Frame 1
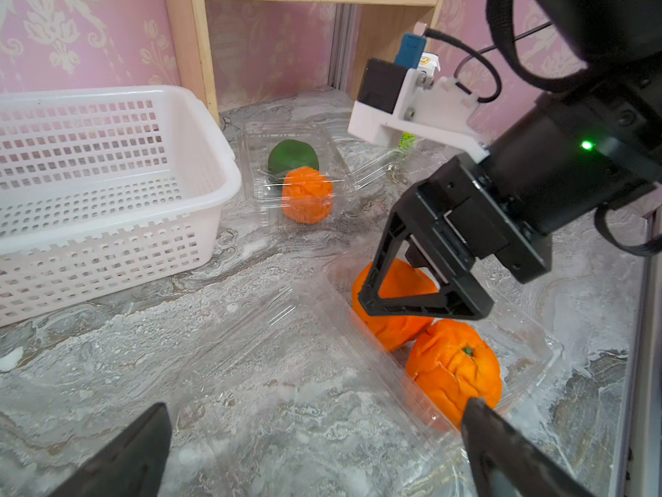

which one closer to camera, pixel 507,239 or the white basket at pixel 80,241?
Pixel 507,239 sits closer.
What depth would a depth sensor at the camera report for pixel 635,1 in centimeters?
It's about 9.4 cm away.
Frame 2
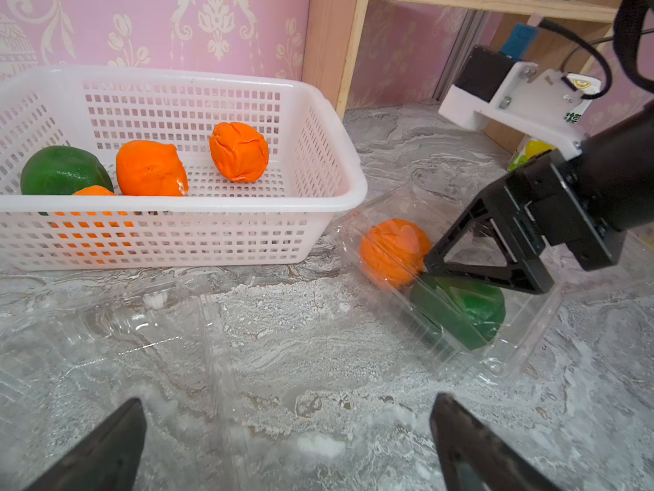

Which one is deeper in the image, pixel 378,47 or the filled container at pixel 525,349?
Pixel 378,47 is farther.
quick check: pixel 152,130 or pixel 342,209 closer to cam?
Should be pixel 342,209.
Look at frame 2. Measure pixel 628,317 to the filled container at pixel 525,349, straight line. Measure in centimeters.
Around 14.7 cm.
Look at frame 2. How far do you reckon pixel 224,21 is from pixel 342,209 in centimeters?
approx 40.5 cm
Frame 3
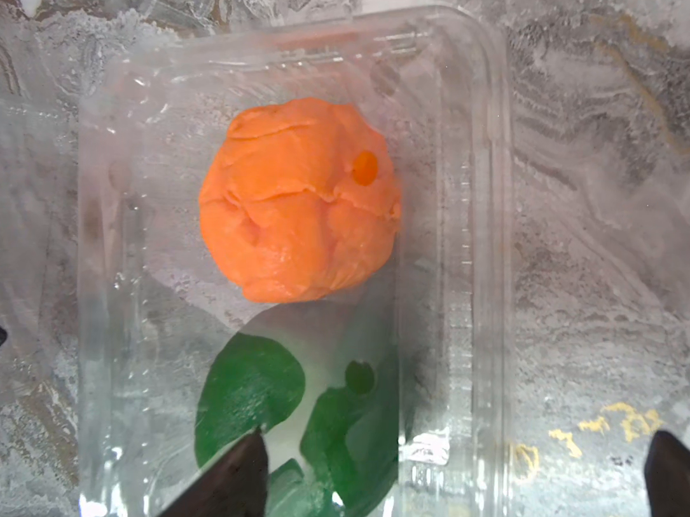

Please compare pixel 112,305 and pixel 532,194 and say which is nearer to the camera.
The nearer one is pixel 532,194.
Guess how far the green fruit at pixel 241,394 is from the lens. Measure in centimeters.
Its depth is about 14.6 cm.
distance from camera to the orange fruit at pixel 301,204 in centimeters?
Somewhere near 12.9 cm.
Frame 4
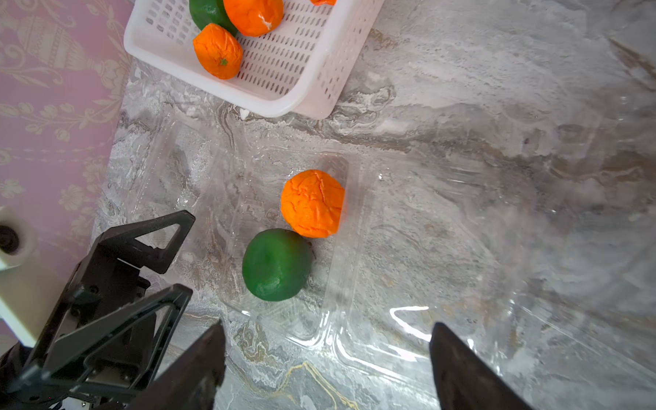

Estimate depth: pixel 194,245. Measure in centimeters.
The camera is 37.5 cm from pixel 194,245.
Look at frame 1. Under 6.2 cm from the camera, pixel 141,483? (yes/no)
no
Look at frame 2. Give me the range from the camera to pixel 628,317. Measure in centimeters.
Roughly 35.6 cm from the viewpoint.
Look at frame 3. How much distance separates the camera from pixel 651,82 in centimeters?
Pixel 651,82 sits about 12.4 cm away.
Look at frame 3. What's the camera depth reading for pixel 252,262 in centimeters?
It's 13.7 cm away.
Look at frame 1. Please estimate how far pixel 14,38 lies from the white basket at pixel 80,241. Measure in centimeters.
They're about 36.8 cm apart.
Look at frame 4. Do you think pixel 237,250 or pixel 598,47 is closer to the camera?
Looks like pixel 598,47.
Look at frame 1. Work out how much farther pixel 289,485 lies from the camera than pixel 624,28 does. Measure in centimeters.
My estimate is 10.2 cm.
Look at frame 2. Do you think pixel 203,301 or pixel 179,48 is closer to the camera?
Pixel 203,301 is closest.
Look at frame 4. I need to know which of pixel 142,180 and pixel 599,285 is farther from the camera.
Pixel 142,180 is farther.
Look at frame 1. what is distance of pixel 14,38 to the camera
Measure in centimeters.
Around 36.0 cm.
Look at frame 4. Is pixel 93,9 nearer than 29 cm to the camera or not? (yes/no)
no
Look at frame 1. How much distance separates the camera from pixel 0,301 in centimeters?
About 21.7 cm from the camera.
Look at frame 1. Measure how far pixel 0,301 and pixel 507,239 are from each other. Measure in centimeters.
That's roughly 35.0 cm.
